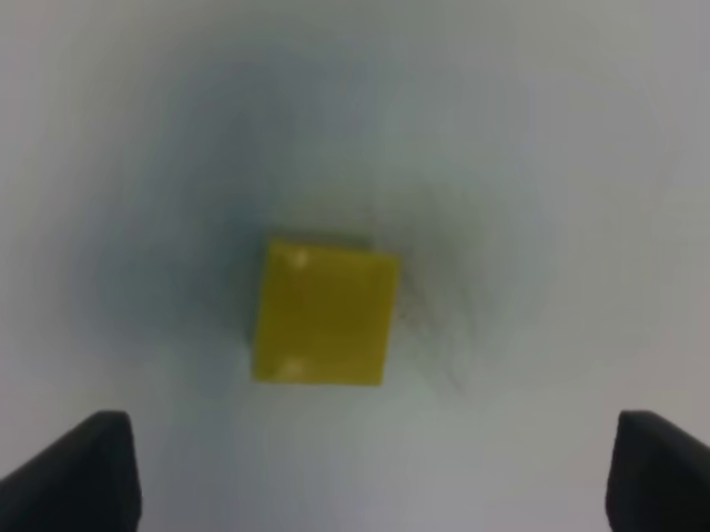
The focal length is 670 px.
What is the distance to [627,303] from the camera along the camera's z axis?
0.241 m

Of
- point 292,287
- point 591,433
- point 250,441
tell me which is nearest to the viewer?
point 292,287

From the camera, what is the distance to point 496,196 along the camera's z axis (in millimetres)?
229

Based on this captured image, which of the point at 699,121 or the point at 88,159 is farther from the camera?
the point at 699,121

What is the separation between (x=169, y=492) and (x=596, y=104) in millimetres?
192

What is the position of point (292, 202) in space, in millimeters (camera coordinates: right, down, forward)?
(-20, -19, 218)

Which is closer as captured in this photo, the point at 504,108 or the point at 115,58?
the point at 115,58

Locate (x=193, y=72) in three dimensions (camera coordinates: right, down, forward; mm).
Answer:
(-49, -58, 209)

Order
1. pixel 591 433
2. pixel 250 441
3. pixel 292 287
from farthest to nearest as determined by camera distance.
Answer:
pixel 591 433
pixel 250 441
pixel 292 287

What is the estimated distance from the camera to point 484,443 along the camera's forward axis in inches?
9.37

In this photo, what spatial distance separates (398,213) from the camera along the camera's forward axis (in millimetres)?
224

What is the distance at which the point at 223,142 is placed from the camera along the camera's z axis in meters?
0.212

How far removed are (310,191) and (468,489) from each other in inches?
4.66

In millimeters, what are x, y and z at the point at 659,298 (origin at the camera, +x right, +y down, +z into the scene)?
(109, 13, 243)

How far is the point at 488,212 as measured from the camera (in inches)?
9.02

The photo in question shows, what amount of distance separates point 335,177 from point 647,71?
11.4 cm

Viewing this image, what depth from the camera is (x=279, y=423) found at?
0.224 m

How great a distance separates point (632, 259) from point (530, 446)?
75 mm

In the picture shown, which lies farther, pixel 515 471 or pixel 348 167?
pixel 515 471

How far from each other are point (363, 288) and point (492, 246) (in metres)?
0.052

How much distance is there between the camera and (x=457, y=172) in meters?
0.226

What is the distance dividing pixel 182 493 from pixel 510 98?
16.9 centimetres

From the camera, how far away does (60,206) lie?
206mm
